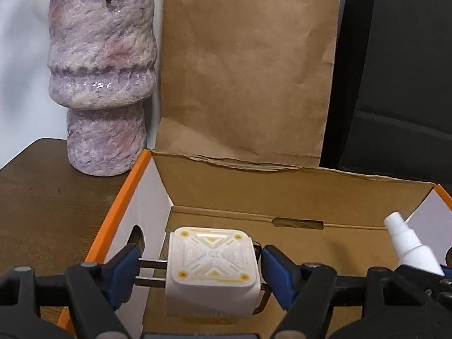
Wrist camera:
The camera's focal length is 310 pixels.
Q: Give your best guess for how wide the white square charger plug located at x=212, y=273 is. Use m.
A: 0.041m
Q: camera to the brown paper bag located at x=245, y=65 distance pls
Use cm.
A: 32.1cm
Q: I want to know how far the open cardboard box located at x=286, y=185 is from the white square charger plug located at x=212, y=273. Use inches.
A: 7.5in
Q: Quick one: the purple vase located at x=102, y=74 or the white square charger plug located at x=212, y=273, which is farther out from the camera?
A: the purple vase
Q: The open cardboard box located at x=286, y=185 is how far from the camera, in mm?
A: 296mm
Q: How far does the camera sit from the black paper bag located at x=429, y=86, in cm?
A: 25.1cm
